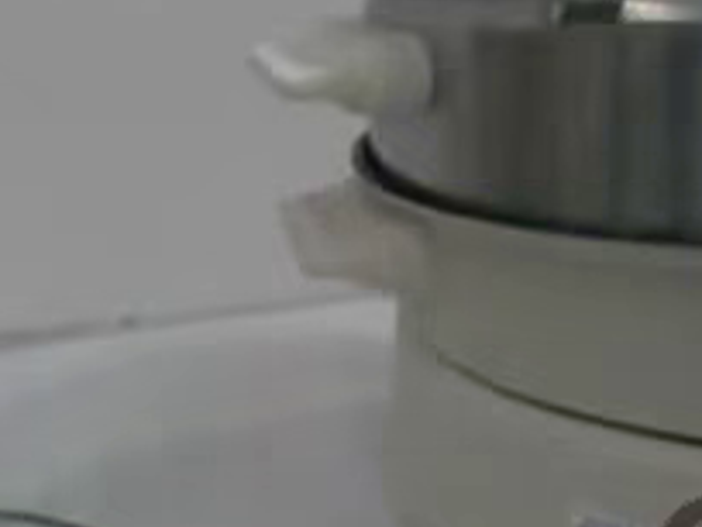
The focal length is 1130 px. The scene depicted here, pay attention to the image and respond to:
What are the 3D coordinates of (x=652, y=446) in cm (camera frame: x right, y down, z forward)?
(8.0, 5.1, 34.0)

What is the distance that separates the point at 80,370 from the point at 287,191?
168 millimetres

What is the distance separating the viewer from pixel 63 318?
2.260 feet

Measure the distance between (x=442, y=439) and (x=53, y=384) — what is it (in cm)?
29.5

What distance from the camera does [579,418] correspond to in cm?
35.4

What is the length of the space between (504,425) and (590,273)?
6.3 centimetres

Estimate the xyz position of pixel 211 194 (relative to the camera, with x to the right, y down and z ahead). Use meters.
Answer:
(-0.086, -0.042, 0.691)

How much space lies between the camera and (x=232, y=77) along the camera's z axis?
0.674 metres

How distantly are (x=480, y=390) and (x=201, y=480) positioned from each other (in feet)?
0.589

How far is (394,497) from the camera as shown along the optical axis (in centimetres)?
46.6

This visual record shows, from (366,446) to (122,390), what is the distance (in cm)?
14.9

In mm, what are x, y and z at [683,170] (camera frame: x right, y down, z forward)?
(79, -22, 311)

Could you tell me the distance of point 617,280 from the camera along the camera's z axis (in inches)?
12.95

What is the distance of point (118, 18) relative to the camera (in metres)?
0.646

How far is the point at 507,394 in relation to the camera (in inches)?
14.61

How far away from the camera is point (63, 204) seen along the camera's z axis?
669 mm

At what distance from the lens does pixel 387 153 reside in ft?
1.323
